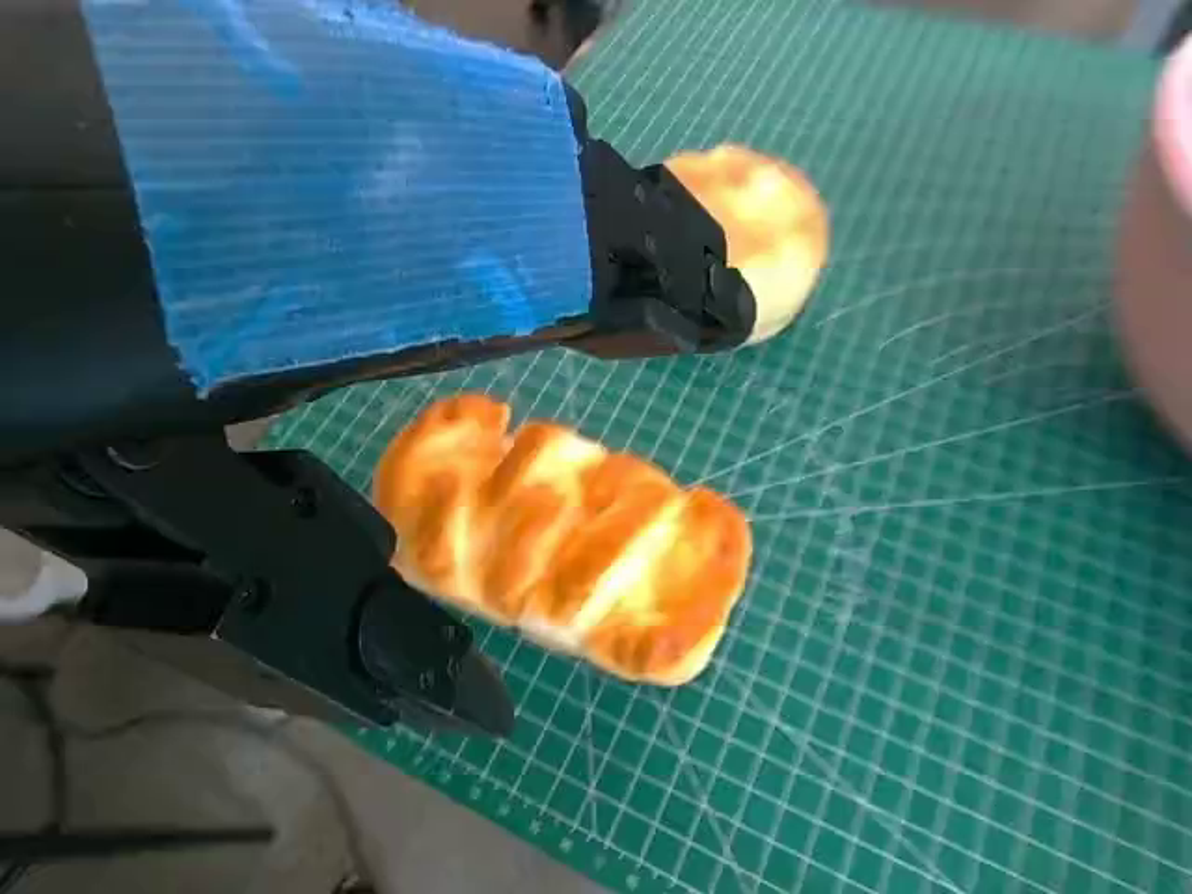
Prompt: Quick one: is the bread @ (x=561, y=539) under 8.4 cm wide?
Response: yes

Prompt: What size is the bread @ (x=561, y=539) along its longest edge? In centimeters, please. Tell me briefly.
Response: I make the bread @ (x=561, y=539) about 10.5 cm.

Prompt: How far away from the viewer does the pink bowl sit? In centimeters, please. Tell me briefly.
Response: I'd say 18.4 cm.

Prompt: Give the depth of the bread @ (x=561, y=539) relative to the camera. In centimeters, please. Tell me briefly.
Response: Around 19.5 cm.

